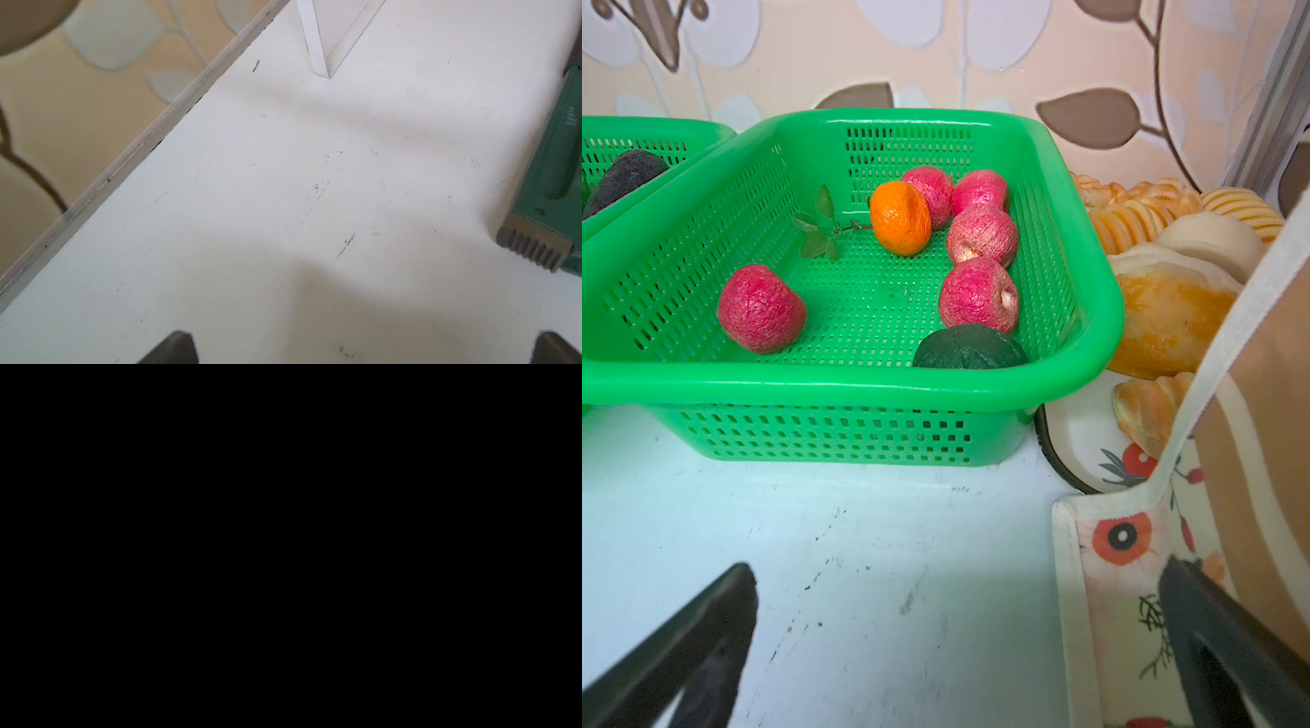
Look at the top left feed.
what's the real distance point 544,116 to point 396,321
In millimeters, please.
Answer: 139 mm
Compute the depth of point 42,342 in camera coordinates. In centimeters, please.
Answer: 19.5 cm
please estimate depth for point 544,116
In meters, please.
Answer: 0.173 m
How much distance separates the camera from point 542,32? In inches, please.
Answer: 8.1 in
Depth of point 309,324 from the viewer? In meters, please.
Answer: 0.158 m
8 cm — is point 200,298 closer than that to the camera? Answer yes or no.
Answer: no
